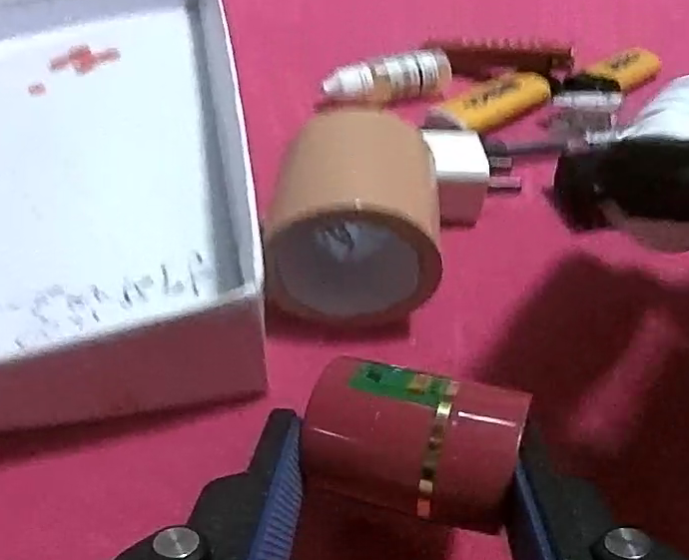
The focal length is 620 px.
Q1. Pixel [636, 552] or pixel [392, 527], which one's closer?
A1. pixel [636, 552]

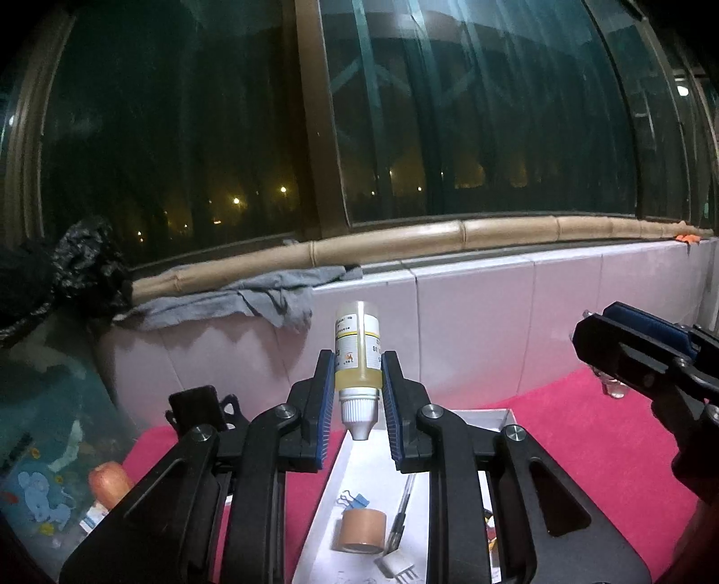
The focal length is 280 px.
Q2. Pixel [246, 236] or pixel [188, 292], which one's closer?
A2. pixel [188, 292]

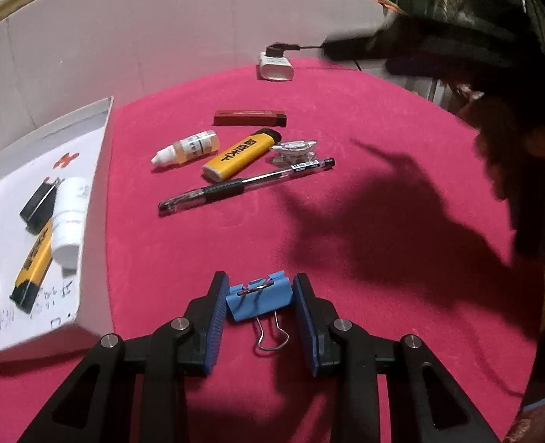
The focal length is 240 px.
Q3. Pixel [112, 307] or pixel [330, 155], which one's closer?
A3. pixel [112, 307]

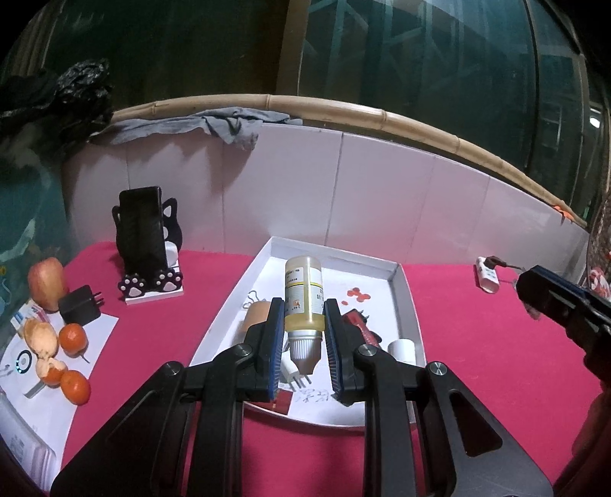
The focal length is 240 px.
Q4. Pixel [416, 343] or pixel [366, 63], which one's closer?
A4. pixel [416, 343]

